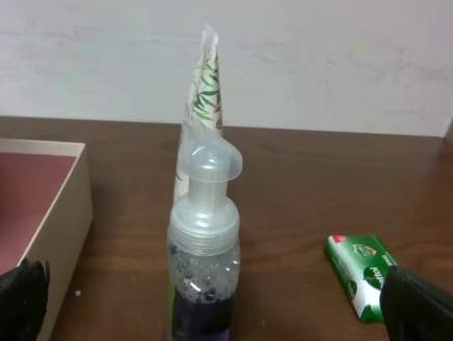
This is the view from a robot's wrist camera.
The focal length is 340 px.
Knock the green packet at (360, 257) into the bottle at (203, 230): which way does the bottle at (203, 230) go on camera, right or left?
left
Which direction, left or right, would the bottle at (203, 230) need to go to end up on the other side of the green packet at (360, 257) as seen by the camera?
right
